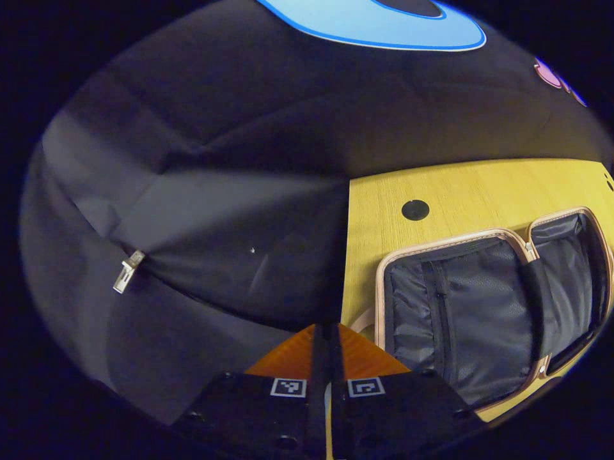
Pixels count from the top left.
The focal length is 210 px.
The distance between the camera and pixel (375, 252) comes out to 33.8 centimeters.
The real-world distance between the suitcase at pixel (491, 307) and the yellow wooden table at pixel (459, 192) is approximately 27.2 centimeters.
In the comparison between the suitcase at pixel (491, 307) and pixel (270, 313), the closer to the camera is the suitcase at pixel (491, 307).
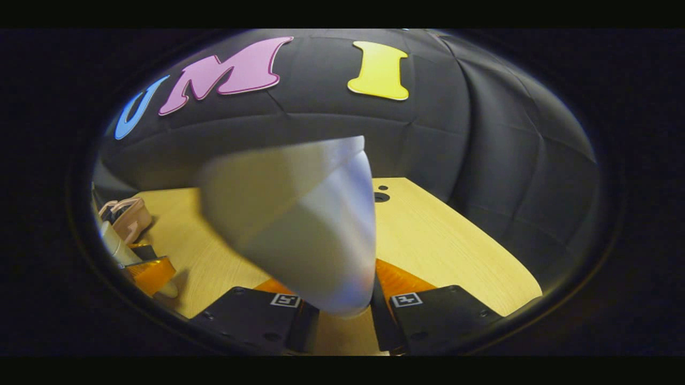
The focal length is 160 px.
The distance between the camera and pixel (277, 92) comes out to 28.0 centimeters.
The real-world distance between pixel (277, 92) and pixel (420, 147) is approximately 49.9 centimeters.
In the comparison between pixel (321, 132) and pixel (420, 147), the closer to the camera is pixel (321, 132).
